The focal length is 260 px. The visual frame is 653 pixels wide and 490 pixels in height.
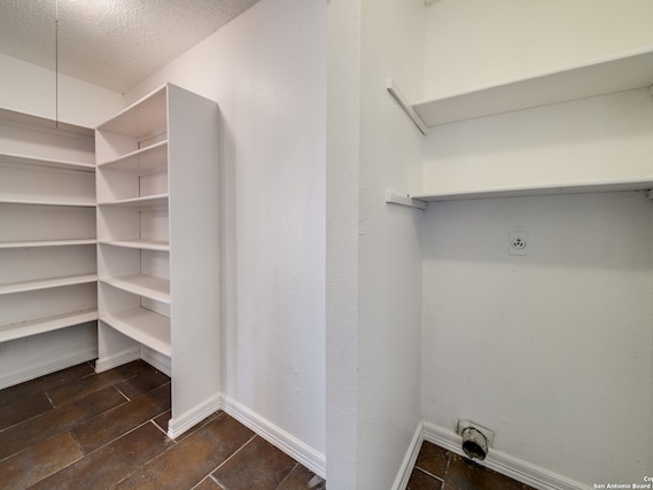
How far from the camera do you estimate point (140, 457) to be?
1463mm

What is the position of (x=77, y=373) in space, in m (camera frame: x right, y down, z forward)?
(-2.17, 1.12, 2.28)

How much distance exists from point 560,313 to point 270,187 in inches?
63.4

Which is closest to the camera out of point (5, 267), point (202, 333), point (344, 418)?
point (344, 418)

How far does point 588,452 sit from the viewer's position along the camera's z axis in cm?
121

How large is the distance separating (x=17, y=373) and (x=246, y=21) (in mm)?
3220

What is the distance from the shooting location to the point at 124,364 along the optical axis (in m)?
2.44

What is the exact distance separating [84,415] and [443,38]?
10.7ft

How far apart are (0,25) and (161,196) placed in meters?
1.58

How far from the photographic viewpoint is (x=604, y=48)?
3.63 feet

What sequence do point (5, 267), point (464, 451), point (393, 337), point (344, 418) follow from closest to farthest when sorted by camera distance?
point (344, 418)
point (393, 337)
point (464, 451)
point (5, 267)

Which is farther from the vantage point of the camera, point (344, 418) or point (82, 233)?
point (82, 233)

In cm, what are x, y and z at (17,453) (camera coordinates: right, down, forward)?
(-176, 119, 149)

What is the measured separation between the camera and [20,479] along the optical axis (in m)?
1.34

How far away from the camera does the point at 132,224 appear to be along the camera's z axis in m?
2.48

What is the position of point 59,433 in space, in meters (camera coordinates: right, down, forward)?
(-1.67, 1.18, 1.63)

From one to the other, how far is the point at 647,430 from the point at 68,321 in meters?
3.71

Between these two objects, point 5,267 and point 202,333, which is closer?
point 202,333

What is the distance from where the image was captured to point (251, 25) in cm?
160

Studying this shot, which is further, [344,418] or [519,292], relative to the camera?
[519,292]

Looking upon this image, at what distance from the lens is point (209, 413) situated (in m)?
1.81

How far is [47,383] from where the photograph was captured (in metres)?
2.13

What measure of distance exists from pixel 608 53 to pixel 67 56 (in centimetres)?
340
